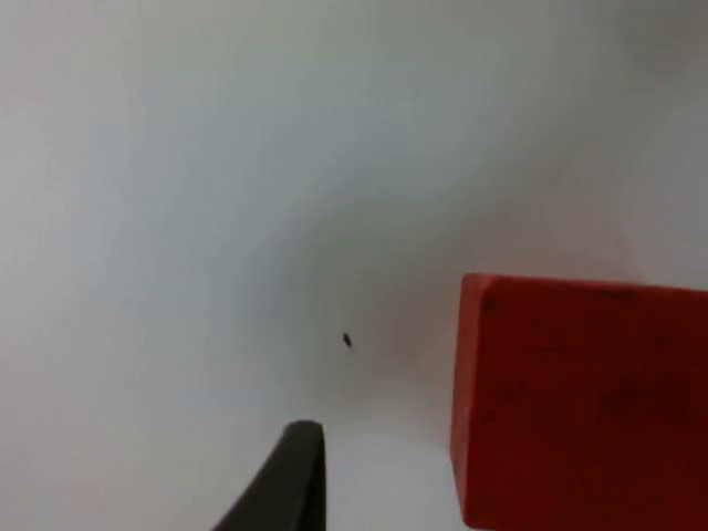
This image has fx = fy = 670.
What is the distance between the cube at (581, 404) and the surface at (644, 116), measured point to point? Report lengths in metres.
I'd say 0.087 m.
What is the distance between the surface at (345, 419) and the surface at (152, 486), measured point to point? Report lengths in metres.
I'd say 0.055 m.
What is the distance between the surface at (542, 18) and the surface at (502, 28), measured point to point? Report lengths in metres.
I'd say 0.010 m.
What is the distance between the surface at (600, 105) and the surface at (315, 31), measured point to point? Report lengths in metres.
I'd say 0.075 m.
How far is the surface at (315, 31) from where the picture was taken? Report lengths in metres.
Maybe 0.178 m.
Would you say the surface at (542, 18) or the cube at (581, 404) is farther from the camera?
The surface at (542, 18) sits farther back.
